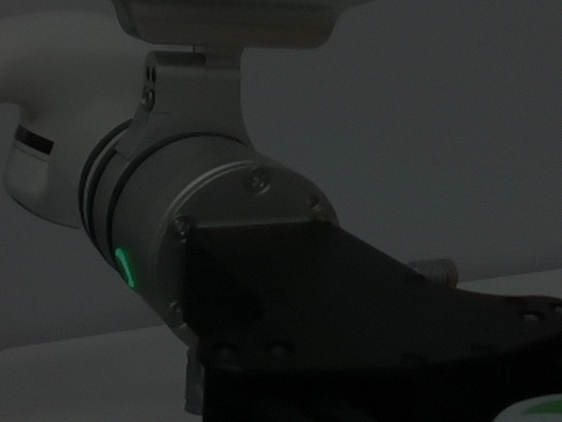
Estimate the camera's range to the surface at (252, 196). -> 26.6 cm.
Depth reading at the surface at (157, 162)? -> 28.0 cm.
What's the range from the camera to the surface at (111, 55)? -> 38.9 cm.
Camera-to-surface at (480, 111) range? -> 73.7 cm.
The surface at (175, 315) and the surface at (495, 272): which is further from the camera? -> The surface at (495, 272).
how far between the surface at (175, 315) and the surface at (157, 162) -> 4.8 cm.
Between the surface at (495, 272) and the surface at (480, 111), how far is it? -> 13.4 cm.
